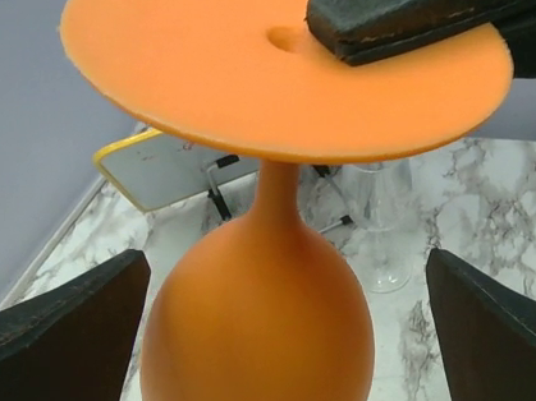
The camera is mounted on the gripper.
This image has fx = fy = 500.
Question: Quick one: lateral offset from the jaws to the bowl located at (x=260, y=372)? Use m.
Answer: left by 0.005 m

